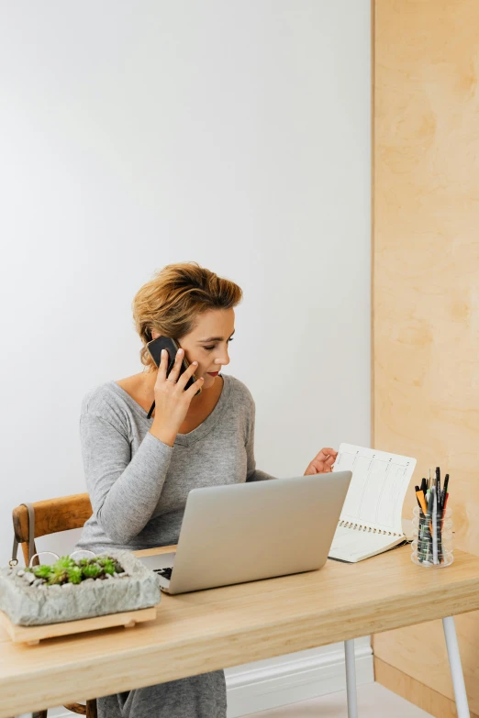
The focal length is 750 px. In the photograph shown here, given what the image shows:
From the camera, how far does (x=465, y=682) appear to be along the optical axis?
6.94ft

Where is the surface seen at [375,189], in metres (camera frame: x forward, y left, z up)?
(2.46, -0.45, 0.56)

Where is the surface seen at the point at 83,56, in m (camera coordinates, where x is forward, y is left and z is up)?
(2.06, 0.43, 0.83)

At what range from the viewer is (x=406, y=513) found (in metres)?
2.35

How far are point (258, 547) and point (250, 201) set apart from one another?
1.34m

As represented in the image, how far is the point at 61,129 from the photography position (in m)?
2.04

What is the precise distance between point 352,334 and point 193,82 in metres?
0.94

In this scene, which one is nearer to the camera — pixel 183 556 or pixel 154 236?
pixel 183 556

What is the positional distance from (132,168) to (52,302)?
449 millimetres

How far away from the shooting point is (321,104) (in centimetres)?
241

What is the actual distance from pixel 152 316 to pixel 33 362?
0.51 metres

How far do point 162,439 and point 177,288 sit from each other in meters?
0.39

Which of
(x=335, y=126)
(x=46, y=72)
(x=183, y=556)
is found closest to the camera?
(x=183, y=556)

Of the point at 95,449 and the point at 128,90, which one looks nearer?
the point at 95,449

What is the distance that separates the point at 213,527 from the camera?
45.9 inches

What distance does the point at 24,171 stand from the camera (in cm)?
200

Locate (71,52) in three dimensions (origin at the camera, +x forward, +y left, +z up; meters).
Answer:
(2.04, 0.46, 0.84)

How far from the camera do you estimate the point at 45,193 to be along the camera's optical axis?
2.03m

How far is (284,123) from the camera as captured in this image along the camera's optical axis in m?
2.36

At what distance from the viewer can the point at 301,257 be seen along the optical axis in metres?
2.40

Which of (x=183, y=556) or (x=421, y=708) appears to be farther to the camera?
(x=421, y=708)

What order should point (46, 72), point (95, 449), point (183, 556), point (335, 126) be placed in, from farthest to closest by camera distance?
point (335, 126) > point (46, 72) > point (95, 449) > point (183, 556)

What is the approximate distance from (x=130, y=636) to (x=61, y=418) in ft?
3.60
